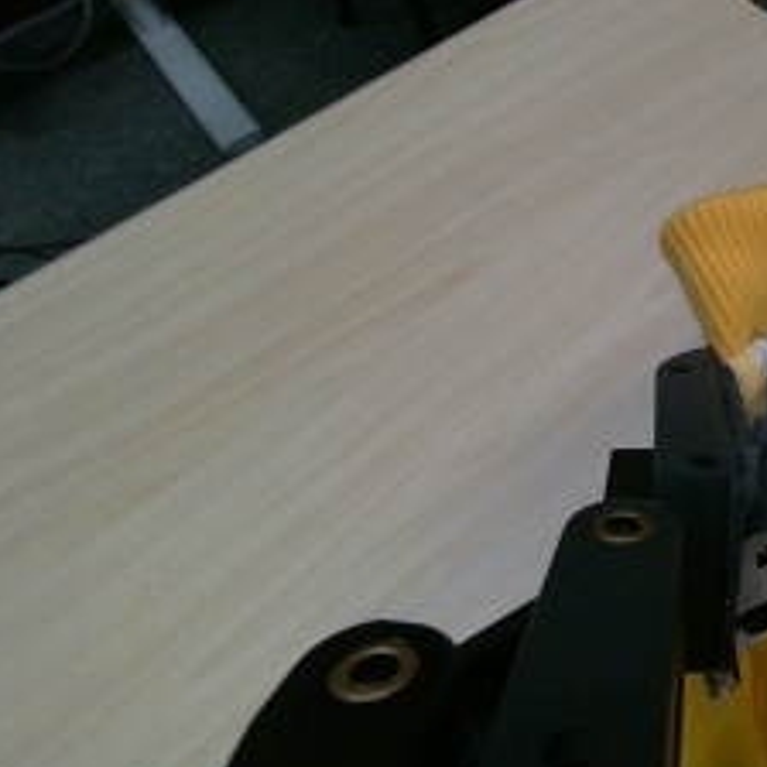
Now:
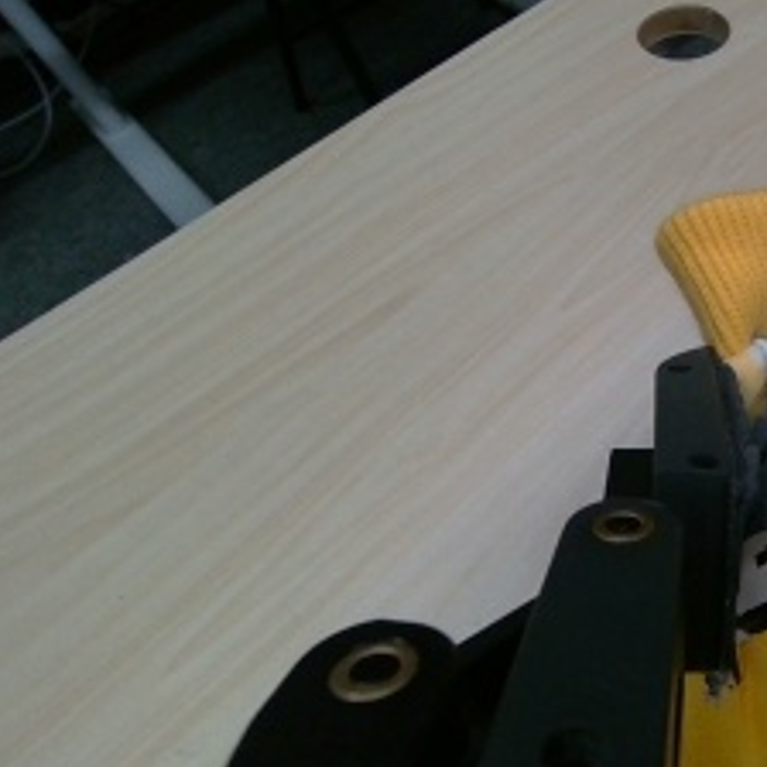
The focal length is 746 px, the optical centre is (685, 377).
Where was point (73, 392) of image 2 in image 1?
[102, 343]
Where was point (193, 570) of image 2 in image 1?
[226, 565]
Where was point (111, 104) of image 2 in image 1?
[151, 2]
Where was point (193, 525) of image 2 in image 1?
[227, 512]
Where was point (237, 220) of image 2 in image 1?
[289, 161]
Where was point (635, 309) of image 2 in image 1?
hidden
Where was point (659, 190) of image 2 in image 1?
[763, 168]
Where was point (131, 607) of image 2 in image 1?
[157, 602]
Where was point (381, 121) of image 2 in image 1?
[453, 59]
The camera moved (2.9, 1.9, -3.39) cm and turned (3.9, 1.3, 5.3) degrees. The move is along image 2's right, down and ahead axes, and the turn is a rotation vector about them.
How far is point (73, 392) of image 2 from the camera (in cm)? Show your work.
Same point in image 1: (102, 343)
Lens distortion: small
Corrected for the turn = (102, 343) rotated by (-3.9, -1.3, -5.3) degrees = (75, 449)
Disparity in y = 449 - 392 = 57 px
Pixels from centre = 449 - 377 = 72 px
Depth = (focal length * move down - pixels from centre * move ahead) / disparity = (746 * 1.9 - 72 * (-3.39)) / 57 = (1417.4 - (-244.08)) / 57 = 1661.48 / 57 = 29.1 cm
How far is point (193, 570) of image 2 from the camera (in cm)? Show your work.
Same point in image 1: (226, 565)
Lens distortion: small
Corrected for the turn = (226, 565) rotated by (-3.9, -1.3, -5.3) degrees = (214, 667)
Disparity in y = 667 - 570 = 97 px
Pixels from centre = 667 - 377 = 290 px
Depth = (focal length * move down - pixels from centre * move ahead) / disparity = (746 * 1.9 - 290 * (-3.39)) / 97 = (1417.4 - (-983.1)) / 97 = 2400.5 / 97 = 24.7 cm
